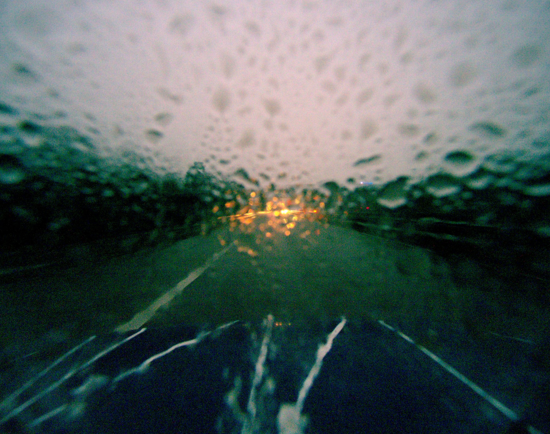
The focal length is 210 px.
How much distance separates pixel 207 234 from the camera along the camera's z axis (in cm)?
1760

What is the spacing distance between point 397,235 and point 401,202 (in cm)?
5723

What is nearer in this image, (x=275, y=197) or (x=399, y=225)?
(x=399, y=225)

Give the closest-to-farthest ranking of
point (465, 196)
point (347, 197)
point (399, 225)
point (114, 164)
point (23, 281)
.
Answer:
1. point (23, 281)
2. point (399, 225)
3. point (114, 164)
4. point (465, 196)
5. point (347, 197)

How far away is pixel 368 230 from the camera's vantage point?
47.3ft

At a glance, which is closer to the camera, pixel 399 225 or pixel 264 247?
pixel 264 247

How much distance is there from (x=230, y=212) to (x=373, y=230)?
63.9 metres

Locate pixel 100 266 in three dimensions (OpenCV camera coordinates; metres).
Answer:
(-6.57, 1.84, 7.97)

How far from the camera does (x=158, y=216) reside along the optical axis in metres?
31.5

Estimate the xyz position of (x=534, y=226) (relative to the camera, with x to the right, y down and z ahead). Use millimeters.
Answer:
(6397, 225, 5385)

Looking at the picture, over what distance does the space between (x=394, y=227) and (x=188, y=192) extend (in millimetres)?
46179

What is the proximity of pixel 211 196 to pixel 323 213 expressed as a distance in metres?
32.0

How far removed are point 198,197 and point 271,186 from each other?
18.1 m

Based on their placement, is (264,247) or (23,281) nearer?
(23,281)

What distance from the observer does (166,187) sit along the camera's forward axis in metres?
37.2

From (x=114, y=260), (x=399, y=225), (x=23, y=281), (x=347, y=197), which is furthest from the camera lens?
(x=347, y=197)

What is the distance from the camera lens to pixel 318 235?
1272cm

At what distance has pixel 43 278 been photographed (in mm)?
6655

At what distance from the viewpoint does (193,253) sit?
902cm

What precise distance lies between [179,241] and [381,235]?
40.3 feet

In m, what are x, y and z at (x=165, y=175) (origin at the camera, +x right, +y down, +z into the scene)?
(-18.36, -7.02, 35.28)

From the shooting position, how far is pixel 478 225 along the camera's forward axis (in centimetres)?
693

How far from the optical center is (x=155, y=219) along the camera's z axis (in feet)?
104
